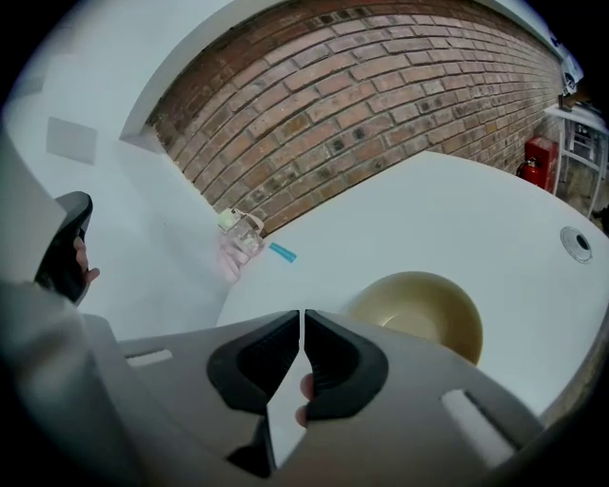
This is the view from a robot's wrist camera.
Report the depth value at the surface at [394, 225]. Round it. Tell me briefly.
Around 10 in.
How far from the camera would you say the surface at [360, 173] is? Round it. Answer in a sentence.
That's 18 in.
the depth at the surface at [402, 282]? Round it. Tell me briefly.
About 5 in.
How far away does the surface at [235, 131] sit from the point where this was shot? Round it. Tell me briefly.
About 15 in.
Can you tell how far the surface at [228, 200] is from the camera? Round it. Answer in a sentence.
The camera is 20 in from the surface at [228, 200].
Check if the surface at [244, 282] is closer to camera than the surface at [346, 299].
no
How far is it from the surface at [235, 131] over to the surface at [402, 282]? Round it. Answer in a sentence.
I'd say 22 in.
